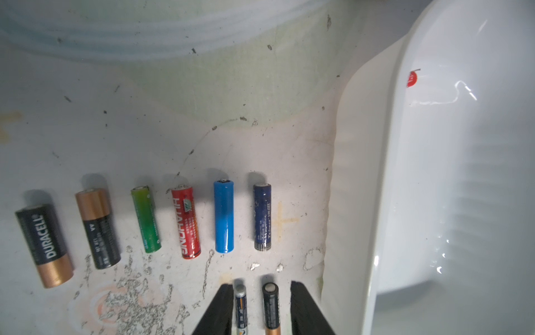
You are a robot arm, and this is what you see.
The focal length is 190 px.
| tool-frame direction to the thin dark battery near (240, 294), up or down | down |
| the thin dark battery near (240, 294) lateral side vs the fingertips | left |
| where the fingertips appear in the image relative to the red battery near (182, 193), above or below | below |
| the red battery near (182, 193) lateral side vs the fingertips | left |
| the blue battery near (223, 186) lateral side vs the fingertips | left |
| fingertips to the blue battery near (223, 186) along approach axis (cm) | 5 |
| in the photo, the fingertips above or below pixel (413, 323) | above |
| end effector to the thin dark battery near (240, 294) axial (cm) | 3 |
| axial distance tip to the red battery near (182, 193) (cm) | 4 |
